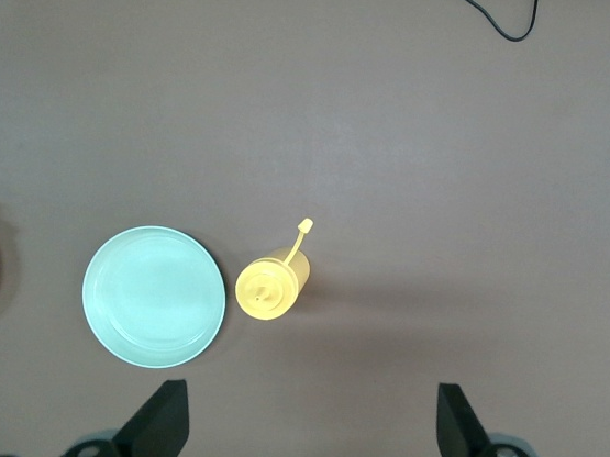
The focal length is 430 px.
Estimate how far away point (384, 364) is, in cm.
60.9
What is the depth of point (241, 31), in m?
0.58
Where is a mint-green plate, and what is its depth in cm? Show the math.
Location: (152, 283)
Endpoints: (82, 297), (224, 297)
Span in pixels = 224 - 82 = 142 px
Actual span ≈ 19.5 cm
Distance from the camera = focal length · actual span / span in pixels = 430 · 19.5 / 142 = 59.0 cm
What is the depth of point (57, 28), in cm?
58.1
